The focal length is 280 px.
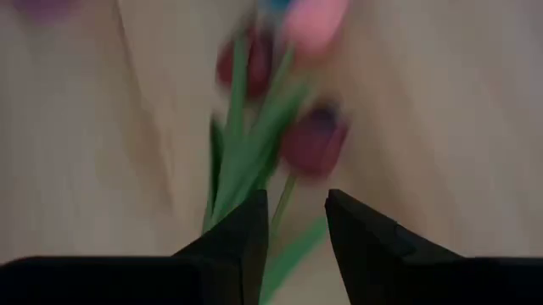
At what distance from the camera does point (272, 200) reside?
173 millimetres

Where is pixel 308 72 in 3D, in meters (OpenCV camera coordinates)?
(0.023, -0.054, 0.183)

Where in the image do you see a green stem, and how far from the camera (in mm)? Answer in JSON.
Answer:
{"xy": [286, 196], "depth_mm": 173}

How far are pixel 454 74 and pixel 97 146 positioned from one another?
0.25 meters

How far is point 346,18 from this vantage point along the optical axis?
0.618 feet

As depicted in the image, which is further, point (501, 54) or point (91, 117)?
point (91, 117)

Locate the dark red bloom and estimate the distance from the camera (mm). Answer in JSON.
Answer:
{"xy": [313, 143], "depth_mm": 147}

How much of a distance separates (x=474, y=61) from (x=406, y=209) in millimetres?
105

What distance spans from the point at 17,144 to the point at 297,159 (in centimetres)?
21.0

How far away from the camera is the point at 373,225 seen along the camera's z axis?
0.240 ft

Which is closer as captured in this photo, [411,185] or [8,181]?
[411,185]

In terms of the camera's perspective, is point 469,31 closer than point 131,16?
Yes

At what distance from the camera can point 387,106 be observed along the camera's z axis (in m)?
0.18

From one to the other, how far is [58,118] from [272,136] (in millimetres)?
162

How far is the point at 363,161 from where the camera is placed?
0.17 meters

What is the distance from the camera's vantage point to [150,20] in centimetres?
20.5

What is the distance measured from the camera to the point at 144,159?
188 mm

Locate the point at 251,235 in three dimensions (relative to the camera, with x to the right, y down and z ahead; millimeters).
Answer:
(-6, 20, 68)

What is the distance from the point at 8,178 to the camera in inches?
7.80
